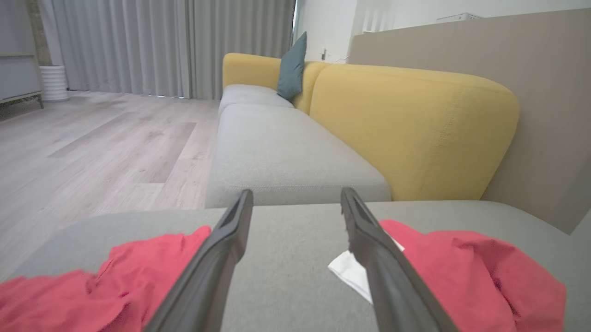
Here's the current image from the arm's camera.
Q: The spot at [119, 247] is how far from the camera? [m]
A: 0.299m
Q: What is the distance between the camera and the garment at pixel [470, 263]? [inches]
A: 10.2in
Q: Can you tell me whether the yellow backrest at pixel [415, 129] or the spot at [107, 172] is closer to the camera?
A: the yellow backrest at pixel [415, 129]
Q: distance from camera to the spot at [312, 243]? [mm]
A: 354mm
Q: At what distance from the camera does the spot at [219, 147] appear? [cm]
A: 80.2cm
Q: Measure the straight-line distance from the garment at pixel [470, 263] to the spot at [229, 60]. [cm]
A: 285.0cm
